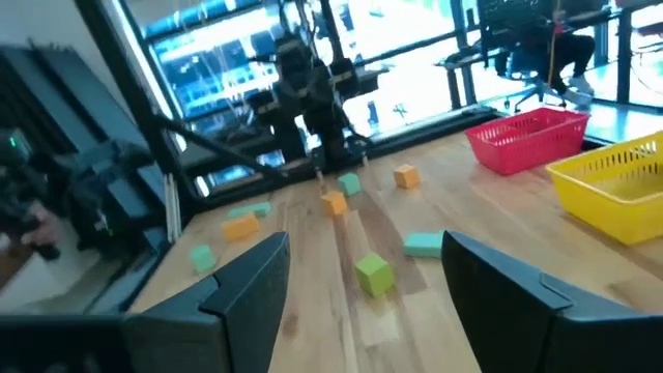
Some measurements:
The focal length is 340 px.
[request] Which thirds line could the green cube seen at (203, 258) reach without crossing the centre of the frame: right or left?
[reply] left
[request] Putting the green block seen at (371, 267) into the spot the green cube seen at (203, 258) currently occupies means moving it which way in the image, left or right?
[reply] left
